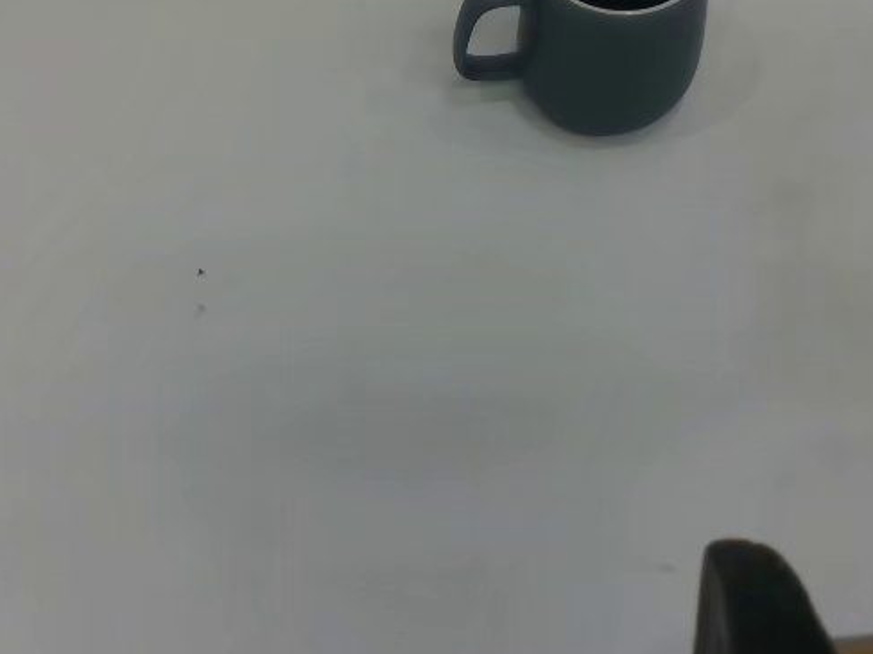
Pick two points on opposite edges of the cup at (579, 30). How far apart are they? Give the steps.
Actual size ≈ 12.3 cm
Opposite edges: (456, 30), (703, 30)
Apparent size = 703 - 456 = 247 px
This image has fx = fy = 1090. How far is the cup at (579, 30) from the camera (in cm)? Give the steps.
Depth = focal length * actual size / apparent size = 1090 * 12.3 / 247 = 54.3 cm
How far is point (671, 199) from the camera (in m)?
0.549
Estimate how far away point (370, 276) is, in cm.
53.3
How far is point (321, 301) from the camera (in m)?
0.527
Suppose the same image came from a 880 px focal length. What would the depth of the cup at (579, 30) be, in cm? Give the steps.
Depth = focal length * actual size / apparent size = 880 * 12.3 / 247 = 43.8 cm
